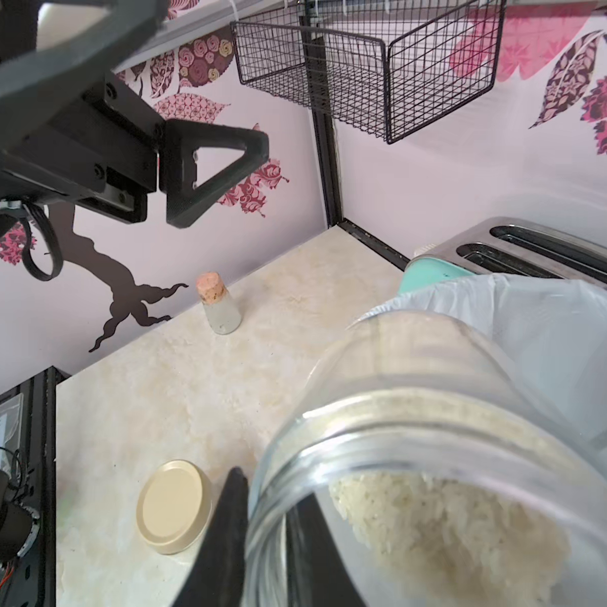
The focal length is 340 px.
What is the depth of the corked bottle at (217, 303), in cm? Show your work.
Real size ~ 12.0 cm
Edges: (202, 274), (231, 331)
Size in the image = sqrt((231 - 202)**2 + (331 - 274)**2) = 64 px
Distance from the camera = focal length * real size / size in the image = 340 * 12.0 / 64 = 63.8 cm
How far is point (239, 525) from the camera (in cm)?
7.2
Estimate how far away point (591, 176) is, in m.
0.377
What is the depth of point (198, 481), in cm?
37.7
